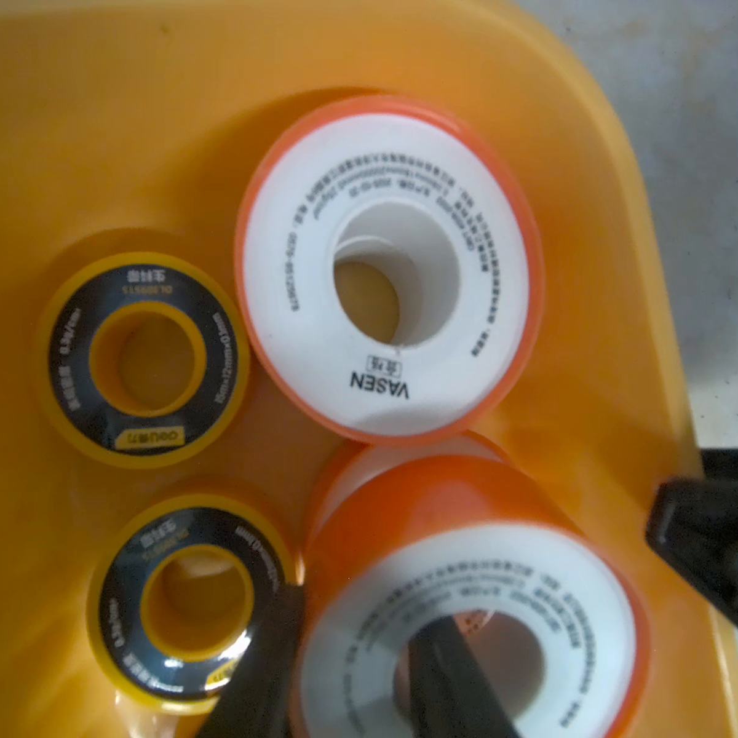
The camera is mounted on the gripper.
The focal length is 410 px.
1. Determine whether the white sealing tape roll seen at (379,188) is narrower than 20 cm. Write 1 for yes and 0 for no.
1
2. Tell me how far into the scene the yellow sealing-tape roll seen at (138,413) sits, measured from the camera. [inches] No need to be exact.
4 in.
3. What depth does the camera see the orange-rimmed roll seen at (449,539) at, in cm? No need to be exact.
7 cm.
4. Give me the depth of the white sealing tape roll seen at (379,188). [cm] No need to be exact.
9 cm.
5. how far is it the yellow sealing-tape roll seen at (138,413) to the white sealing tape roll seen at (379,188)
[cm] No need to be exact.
8 cm.
